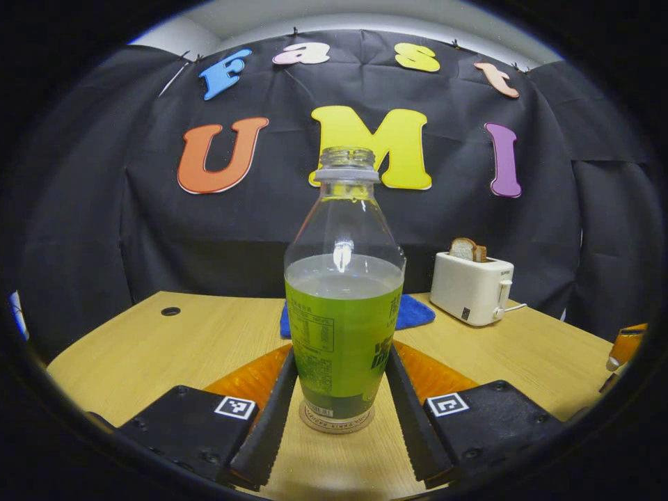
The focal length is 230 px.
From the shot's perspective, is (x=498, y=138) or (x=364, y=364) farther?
(x=498, y=138)

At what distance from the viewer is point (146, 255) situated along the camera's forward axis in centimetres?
52.4

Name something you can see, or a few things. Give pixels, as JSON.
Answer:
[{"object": "uncapped water bottle", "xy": [344, 306]}, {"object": "round coaster", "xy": [336, 425]}, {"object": "small white lid", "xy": [612, 362]}]

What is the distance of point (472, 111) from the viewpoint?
0.515m

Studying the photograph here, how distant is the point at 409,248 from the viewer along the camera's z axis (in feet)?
1.777

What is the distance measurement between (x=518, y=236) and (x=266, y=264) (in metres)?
0.823

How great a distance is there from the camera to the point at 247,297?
0.556 meters

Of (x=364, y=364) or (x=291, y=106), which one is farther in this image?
(x=291, y=106)

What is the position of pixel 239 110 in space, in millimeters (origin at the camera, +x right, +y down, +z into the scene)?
(-295, -495, 517)

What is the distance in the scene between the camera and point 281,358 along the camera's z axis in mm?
116

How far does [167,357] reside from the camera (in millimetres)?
240

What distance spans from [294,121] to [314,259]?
0.592 metres

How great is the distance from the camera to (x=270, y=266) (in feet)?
1.766

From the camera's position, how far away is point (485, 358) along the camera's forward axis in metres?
0.262

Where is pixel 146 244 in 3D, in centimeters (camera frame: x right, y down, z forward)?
(-59.8, -2.6, 52.2)

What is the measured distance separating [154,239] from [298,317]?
27.39 inches

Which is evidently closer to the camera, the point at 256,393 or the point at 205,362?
the point at 256,393

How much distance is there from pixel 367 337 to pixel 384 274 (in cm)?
3.2
